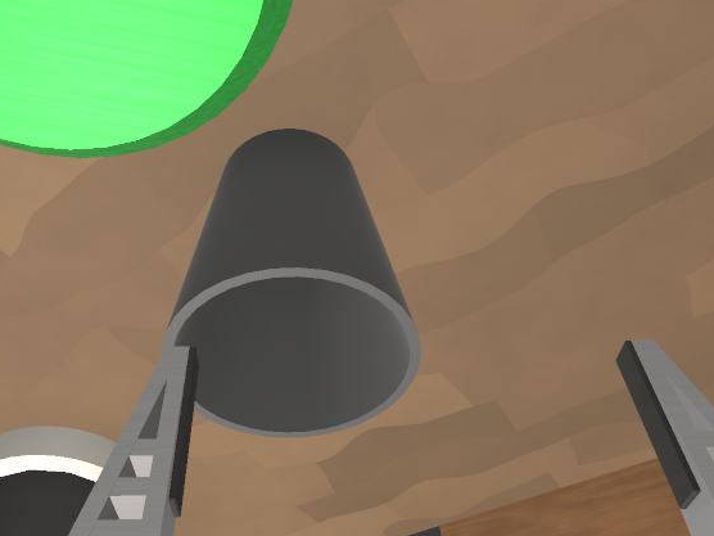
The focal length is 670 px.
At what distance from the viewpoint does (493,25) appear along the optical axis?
0.215 meters

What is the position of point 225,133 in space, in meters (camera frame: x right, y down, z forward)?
(-0.046, -0.047, 0.231)

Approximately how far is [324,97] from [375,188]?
0.140ft

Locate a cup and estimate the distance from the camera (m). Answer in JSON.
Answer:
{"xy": [293, 325], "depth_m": 0.235}

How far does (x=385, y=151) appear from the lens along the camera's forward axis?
0.242 metres

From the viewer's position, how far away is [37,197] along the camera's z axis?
0.792 feet

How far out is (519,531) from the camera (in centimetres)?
109.2

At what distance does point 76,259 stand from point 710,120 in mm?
242

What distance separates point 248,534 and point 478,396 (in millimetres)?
185

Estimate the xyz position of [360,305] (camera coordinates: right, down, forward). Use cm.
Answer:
(0.1, 1.3, 22.7)

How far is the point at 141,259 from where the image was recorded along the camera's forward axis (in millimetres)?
266

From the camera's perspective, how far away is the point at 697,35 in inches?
8.83

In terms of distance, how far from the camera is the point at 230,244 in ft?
0.581

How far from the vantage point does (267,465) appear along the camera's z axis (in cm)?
37.3
